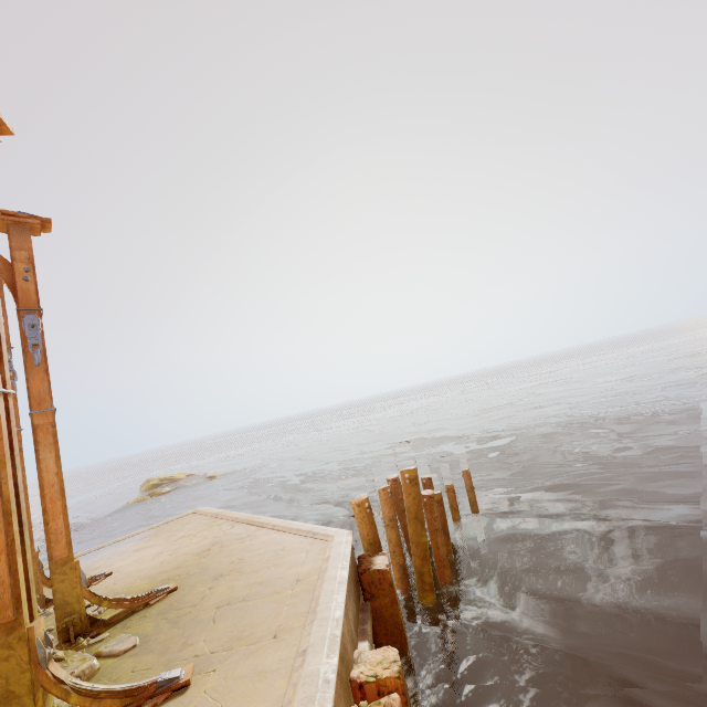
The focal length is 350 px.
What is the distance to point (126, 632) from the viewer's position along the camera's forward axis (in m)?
3.73

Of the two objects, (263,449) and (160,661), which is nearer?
(160,661)

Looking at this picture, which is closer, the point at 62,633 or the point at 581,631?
the point at 62,633

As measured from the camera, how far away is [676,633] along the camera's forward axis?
16.3 feet

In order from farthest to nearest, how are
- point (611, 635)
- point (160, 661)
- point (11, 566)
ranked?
point (611, 635)
point (160, 661)
point (11, 566)

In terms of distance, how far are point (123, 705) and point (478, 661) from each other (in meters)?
4.94

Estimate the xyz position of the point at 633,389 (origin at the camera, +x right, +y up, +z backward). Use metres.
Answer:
(20.91, -2.68, -26.39)

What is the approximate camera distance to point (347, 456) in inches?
1080

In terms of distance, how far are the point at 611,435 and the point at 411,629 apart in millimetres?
14299

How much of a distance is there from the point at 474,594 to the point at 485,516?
3797 mm

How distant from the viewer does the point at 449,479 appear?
14.9m

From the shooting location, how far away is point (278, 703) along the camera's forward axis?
7.64 feet

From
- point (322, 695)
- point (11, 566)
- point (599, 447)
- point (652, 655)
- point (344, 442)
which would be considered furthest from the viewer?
point (344, 442)

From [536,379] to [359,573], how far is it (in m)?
65.0

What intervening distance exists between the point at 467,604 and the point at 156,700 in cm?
586

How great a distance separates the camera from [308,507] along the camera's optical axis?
1587cm

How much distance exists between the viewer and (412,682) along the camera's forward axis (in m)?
4.25

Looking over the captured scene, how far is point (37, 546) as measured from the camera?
22.0 metres

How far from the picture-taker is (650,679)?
4.41 metres

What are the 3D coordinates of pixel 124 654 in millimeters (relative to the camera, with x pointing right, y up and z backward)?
(-2161, -2837, -3332)

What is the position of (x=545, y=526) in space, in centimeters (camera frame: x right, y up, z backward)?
(484, -437, -893)

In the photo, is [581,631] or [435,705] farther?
[581,631]

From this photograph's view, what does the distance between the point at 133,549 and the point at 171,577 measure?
2636 mm
